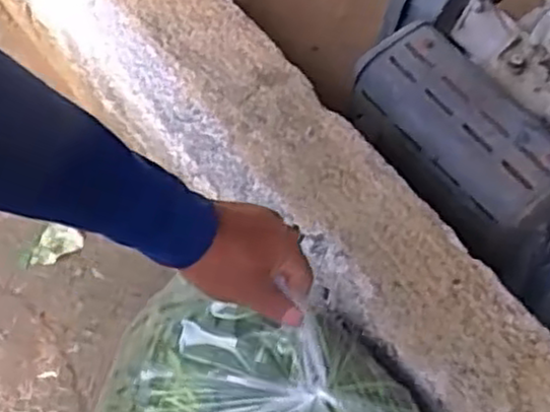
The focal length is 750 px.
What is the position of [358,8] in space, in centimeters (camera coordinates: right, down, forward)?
(16.1, -38.1, 146.6)

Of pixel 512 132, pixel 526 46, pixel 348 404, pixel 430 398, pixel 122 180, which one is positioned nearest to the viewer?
pixel 122 180

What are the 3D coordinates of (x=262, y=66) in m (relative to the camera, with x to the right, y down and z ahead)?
(-0.013, -0.140, 0.753)

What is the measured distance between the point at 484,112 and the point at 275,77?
24.0 cm

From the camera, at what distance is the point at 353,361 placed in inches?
25.11

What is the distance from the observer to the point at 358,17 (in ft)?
4.79

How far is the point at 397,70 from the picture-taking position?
2.756ft

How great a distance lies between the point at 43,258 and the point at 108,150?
36.27 inches

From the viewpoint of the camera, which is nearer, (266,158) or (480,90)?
(266,158)

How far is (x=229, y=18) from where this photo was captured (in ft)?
2.56

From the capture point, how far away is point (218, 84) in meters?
0.74

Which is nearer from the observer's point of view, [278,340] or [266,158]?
[278,340]

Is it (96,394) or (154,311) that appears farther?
(96,394)

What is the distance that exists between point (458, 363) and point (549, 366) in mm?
74

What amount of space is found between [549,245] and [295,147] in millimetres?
335

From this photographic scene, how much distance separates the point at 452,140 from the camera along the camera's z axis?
0.81 m

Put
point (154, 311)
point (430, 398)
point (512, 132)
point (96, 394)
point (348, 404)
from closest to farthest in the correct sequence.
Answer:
point (348, 404), point (430, 398), point (154, 311), point (512, 132), point (96, 394)

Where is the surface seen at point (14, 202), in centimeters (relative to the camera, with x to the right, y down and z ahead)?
(-15.5, -0.2, 43.7)

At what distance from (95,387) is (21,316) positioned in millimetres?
187

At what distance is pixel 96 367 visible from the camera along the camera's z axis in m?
1.25

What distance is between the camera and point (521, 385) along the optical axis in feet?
2.03

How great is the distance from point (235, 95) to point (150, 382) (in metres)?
0.29

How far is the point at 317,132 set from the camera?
0.72 m
